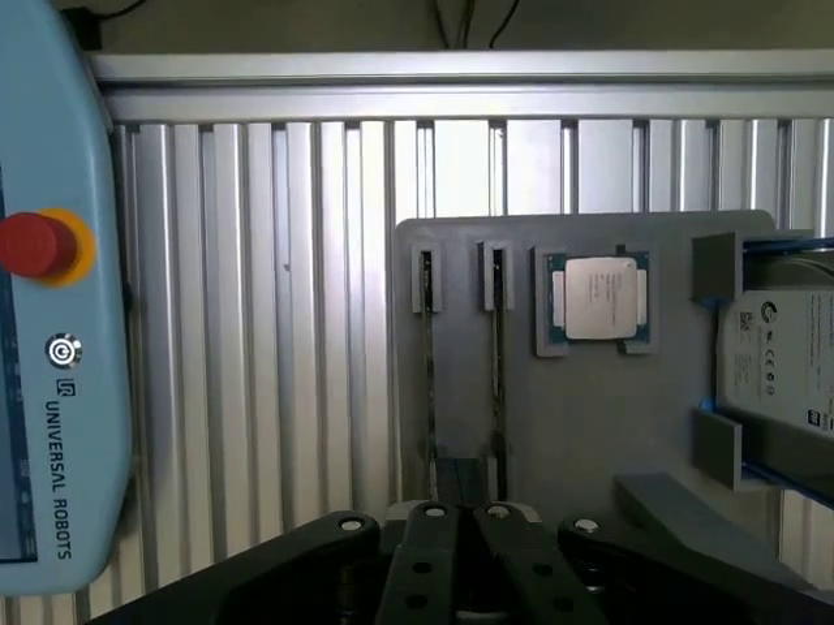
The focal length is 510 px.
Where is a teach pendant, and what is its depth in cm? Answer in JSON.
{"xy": [52, 327], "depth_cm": 24.5}
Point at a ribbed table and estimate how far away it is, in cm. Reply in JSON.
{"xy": [262, 327], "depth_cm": 28.9}
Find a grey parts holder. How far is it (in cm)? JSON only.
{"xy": [587, 431], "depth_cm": 28.2}
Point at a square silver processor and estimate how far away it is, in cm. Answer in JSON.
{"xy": [600, 297], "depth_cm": 26.6}
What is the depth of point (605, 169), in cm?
28.4
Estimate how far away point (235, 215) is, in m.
0.286
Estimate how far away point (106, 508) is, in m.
0.253
